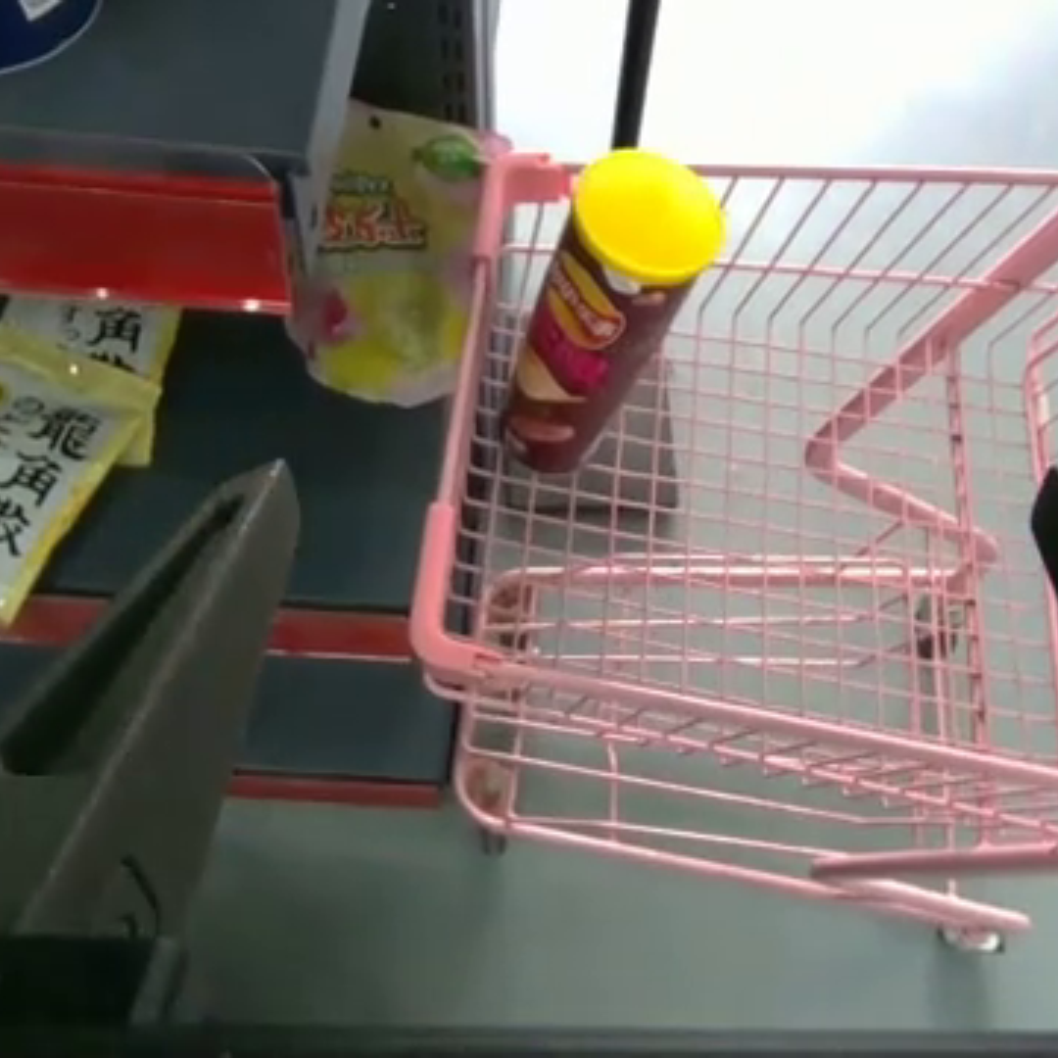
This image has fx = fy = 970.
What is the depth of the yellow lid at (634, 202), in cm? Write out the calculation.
Actual span: about 6.8 cm
Endpoints: (593, 161), (701, 269)
Span in pixels = sqrt((701 - 593)^2 + (269 - 161)^2) = 153 px
Depth = focal length * actual span / span in pixels = 970 * 6.8 / 153 = 43.1 cm
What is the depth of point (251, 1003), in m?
1.017
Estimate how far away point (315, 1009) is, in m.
1.020
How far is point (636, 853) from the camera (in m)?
1.037
